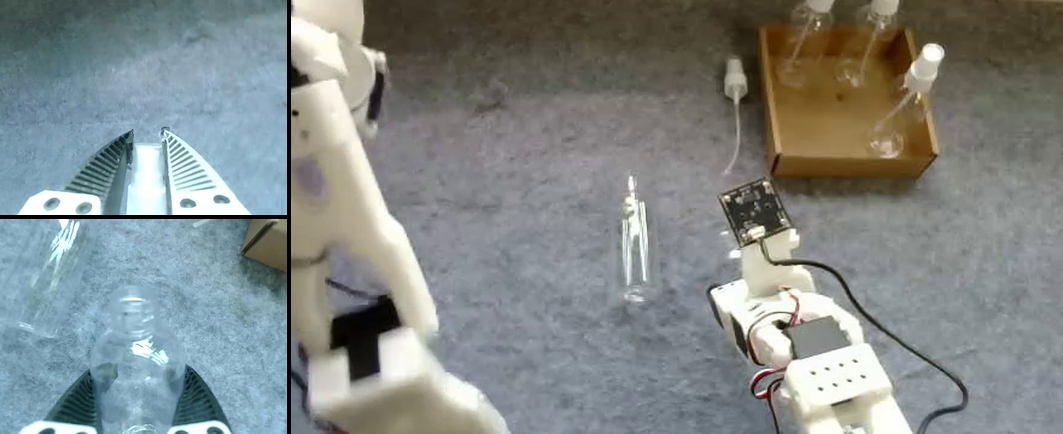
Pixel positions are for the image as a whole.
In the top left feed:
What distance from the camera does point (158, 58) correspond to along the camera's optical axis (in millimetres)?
302

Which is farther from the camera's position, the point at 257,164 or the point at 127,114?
the point at 127,114

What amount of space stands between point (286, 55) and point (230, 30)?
0.250 feet

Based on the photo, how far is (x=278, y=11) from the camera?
0.257 meters

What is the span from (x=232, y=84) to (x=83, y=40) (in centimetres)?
24.6

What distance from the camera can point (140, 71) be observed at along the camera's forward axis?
1.016ft

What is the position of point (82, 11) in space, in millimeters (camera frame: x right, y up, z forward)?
(-104, 165, 346)

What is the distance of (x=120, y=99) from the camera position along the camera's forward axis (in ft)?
1.042

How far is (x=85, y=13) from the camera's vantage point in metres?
0.344

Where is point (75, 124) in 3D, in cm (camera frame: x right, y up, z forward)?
(-11.4, -2.8, 34.1)

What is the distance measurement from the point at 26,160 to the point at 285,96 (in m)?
0.423

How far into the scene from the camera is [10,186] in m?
0.383

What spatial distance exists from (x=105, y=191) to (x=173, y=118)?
0.709ft

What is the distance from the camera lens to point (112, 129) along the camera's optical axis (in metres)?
0.320

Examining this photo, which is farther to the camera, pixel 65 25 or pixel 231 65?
pixel 65 25

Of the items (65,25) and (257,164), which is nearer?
(257,164)

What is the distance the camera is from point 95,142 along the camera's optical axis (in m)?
0.328
